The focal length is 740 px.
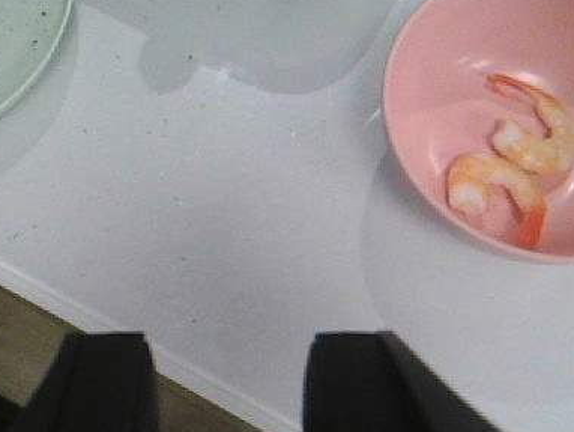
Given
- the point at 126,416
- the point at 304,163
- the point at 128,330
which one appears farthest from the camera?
the point at 304,163

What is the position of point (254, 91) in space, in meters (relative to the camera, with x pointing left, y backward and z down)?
(0.016, -0.376, -0.064)

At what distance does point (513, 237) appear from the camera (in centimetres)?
34.9

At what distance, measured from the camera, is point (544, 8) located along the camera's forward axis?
1.147 ft

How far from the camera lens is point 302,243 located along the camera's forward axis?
0.356 metres

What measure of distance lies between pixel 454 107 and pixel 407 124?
0.029 m

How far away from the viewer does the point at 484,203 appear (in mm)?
350

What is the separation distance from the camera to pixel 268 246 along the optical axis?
354mm

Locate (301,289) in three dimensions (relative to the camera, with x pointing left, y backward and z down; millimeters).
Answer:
(-6, -350, 34)

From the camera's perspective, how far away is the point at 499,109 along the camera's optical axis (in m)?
0.372

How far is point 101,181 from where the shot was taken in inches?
13.96

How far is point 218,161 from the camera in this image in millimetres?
363

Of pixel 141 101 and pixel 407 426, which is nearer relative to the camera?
pixel 407 426

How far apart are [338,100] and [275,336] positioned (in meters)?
0.124

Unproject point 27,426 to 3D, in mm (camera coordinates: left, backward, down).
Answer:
(29, -81, 23)

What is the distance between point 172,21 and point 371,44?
0.105 m

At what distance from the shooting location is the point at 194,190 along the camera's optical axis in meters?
0.358

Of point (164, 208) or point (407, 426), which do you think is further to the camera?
point (164, 208)

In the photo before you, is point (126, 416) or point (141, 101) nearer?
point (126, 416)

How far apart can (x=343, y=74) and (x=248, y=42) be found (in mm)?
52

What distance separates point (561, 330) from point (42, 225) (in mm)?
245

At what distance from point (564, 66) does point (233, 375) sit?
0.214m

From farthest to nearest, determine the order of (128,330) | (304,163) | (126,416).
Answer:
(304,163)
(128,330)
(126,416)
